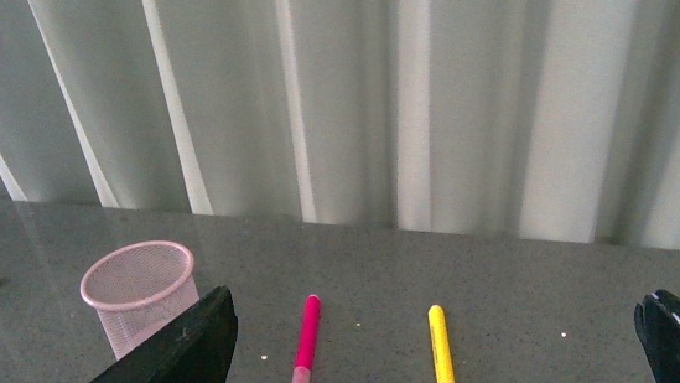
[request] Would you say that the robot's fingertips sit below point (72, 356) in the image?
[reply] No.
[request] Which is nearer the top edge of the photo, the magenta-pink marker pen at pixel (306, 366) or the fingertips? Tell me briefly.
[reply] The fingertips are closer to the top edge than the magenta-pink marker pen at pixel (306, 366).
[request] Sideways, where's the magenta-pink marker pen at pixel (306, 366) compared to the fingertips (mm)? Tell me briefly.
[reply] That's 84 millimeters left.
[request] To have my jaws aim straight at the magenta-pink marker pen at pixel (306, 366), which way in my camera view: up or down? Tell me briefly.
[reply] In the picture, down.
